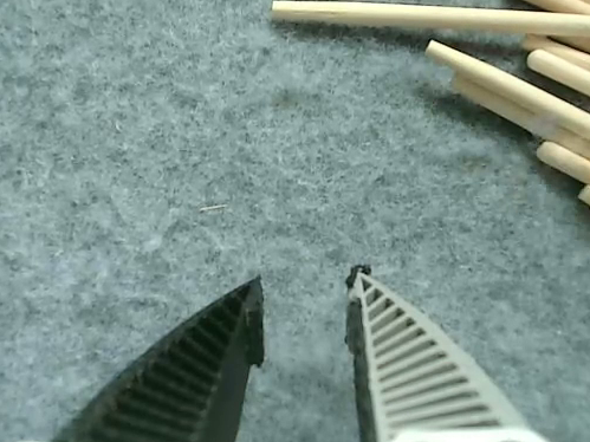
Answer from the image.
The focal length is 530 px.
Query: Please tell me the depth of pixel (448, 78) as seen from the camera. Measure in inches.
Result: 5.9 in
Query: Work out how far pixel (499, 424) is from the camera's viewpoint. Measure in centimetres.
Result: 7.2 cm
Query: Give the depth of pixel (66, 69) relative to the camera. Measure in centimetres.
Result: 15.5 cm
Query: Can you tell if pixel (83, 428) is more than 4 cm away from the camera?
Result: Yes
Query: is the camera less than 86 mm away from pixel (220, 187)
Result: No
